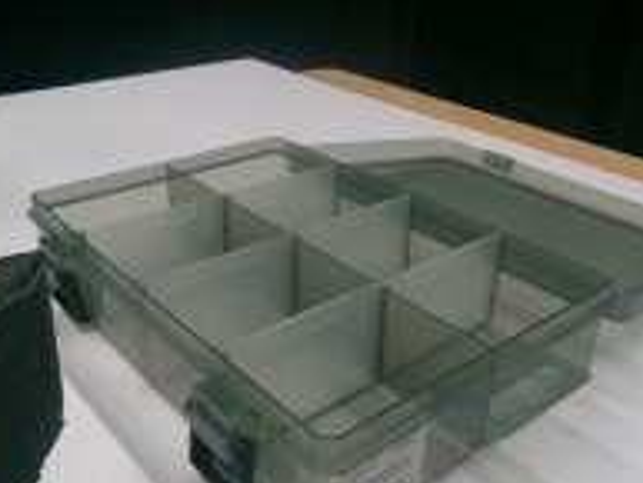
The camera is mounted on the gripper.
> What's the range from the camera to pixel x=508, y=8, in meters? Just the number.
1.433
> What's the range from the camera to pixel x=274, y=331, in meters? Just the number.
0.218
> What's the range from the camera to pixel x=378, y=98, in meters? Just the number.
0.663
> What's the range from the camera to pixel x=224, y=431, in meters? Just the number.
0.195
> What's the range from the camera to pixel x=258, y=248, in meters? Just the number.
0.264
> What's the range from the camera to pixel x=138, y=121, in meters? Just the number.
0.529
